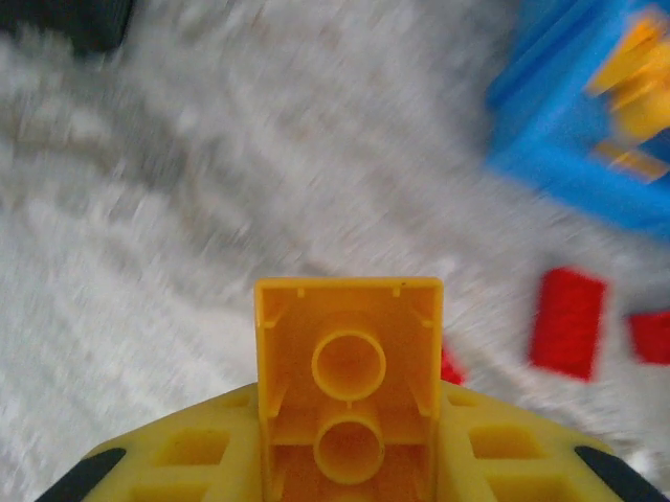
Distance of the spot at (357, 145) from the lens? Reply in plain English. It's 0.258 meters away.
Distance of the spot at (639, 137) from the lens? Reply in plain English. It's 0.294 meters away.
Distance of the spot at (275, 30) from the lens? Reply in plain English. It's 0.260 meters away.
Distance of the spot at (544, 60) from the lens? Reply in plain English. It's 0.230 meters away.
